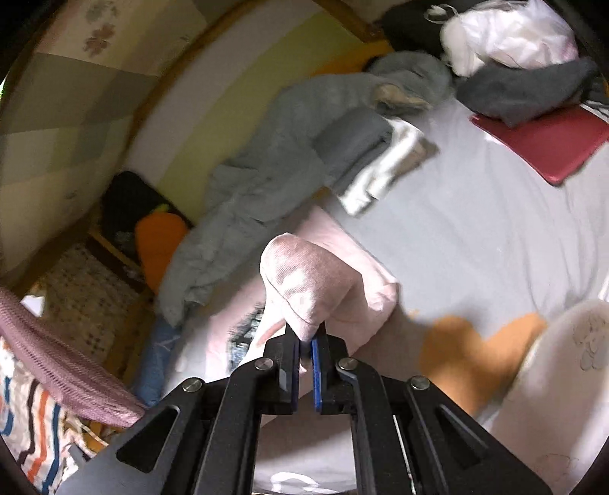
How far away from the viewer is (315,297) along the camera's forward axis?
0.349 ft

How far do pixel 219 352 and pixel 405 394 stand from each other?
0.549m

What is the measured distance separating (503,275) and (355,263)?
0.208 metres

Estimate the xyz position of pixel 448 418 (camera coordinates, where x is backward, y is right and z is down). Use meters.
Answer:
(-0.048, 0.044, 0.049)

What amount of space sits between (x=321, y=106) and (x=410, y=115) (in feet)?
1.097

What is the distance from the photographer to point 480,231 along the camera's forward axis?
206 mm

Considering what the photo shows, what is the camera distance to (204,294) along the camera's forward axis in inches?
33.84

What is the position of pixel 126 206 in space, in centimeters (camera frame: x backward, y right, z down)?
(-106.5, -102.9, -29.7)

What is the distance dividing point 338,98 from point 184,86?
0.861 meters

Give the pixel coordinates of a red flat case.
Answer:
(540,144)

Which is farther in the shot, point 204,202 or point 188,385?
point 204,202

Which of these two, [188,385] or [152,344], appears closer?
[188,385]

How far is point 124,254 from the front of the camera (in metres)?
1.211

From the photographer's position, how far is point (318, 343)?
0.094 m

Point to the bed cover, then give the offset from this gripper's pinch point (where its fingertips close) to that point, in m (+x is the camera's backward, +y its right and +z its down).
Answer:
(475, 228), offset (-0.084, 0.195, -0.070)

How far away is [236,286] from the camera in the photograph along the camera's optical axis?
2.286ft

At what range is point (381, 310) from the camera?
24.0cm

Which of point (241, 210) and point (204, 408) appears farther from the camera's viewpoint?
point (241, 210)

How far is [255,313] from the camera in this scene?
1.634 ft
